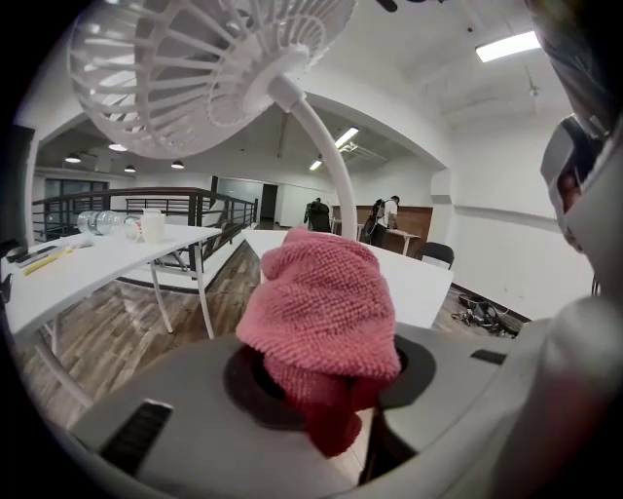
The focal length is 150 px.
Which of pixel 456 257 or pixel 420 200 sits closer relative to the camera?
pixel 456 257

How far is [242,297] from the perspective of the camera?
124.1 cm

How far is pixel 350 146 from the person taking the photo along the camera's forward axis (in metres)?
3.27

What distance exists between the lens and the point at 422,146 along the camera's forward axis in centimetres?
165.2

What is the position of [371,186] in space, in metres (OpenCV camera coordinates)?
(1.473, -1.760, 4.307)

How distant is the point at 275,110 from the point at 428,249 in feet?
14.10

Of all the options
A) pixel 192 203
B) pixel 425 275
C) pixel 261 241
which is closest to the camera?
pixel 425 275

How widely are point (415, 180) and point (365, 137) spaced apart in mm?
1859

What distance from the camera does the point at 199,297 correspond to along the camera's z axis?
1.05 meters

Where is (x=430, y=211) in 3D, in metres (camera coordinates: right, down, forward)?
(2.149, -0.622, 2.548)

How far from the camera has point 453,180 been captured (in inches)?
75.41

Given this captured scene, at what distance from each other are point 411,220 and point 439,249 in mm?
1901

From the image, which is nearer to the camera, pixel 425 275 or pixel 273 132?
pixel 425 275

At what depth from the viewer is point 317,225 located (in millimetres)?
2082

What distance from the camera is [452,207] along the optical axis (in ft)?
6.69

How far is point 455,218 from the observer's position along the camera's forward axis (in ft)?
6.80

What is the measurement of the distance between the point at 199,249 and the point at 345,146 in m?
3.89

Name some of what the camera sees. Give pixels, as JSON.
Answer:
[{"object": "fan", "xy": [194, 69]}]
